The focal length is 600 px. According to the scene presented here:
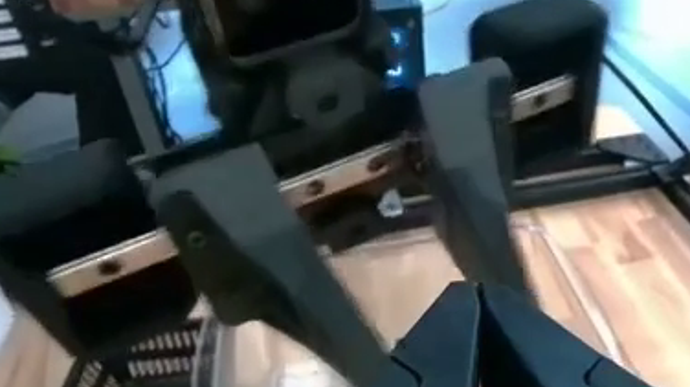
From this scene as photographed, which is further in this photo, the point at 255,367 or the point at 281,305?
the point at 255,367

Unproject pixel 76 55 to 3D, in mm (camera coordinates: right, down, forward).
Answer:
(-665, -345, 1622)

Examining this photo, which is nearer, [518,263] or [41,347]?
[518,263]

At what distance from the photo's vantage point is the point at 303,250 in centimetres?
14.6

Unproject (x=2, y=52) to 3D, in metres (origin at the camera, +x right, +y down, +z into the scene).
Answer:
(-0.835, -0.348, 1.619)

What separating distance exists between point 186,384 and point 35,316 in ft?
1.111

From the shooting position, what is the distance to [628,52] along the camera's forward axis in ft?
9.216

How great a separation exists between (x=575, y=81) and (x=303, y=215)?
9.9 cm

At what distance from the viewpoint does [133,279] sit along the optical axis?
7.46 inches

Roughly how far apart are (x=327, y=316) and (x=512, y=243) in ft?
0.156

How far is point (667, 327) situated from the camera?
45.6cm

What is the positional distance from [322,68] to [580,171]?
20.57 inches

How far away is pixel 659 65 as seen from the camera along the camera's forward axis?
265.1 centimetres

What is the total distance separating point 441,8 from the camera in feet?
11.408

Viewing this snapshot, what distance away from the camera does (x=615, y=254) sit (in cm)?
53.5

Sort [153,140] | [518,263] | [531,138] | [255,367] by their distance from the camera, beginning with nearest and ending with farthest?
1. [518,263]
2. [531,138]
3. [255,367]
4. [153,140]

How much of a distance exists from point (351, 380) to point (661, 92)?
2726 millimetres

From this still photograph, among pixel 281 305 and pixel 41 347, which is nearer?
pixel 281 305

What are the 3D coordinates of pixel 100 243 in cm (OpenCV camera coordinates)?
(-6.5, 1.4, 17.1)

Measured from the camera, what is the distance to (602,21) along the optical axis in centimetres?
17.6

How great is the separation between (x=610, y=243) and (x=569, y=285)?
7.5 cm

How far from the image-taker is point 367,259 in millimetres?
578

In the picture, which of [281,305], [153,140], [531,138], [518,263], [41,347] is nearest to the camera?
[518,263]
